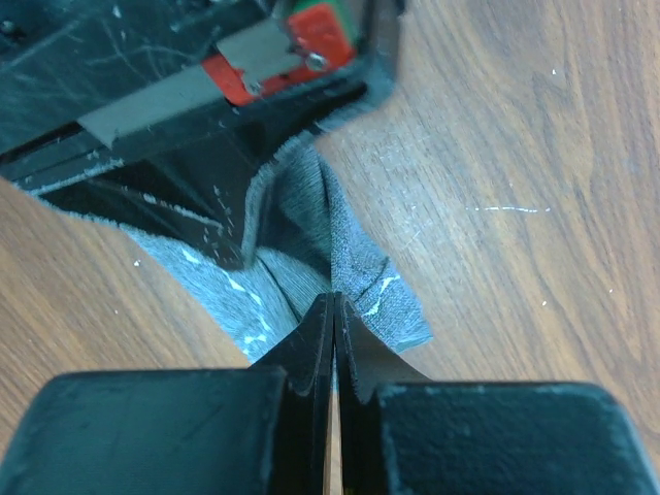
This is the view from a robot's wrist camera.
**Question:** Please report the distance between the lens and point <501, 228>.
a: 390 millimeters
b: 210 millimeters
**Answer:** b: 210 millimeters

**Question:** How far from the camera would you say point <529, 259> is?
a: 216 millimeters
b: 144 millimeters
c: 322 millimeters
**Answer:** a: 216 millimeters

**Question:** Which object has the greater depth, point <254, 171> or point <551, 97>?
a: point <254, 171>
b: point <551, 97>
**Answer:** b: point <551, 97>

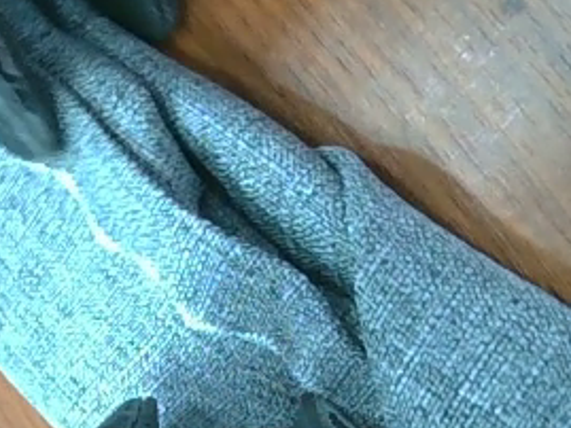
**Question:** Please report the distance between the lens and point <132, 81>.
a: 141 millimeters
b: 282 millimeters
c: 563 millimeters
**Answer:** a: 141 millimeters

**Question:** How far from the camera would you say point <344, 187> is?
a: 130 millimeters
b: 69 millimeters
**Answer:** a: 130 millimeters

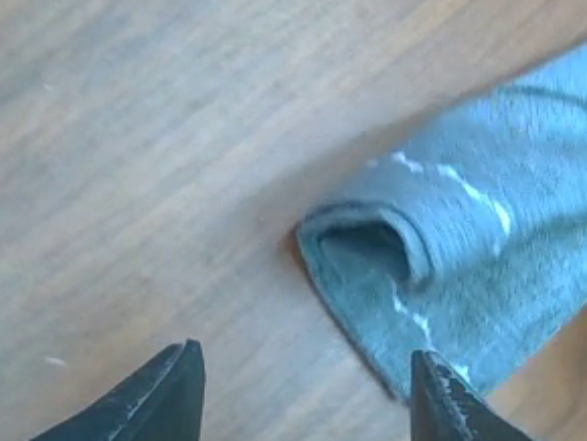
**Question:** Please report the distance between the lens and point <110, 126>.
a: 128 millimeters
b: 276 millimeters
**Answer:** b: 276 millimeters

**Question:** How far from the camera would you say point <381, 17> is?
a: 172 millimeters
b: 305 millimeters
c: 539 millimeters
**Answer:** b: 305 millimeters

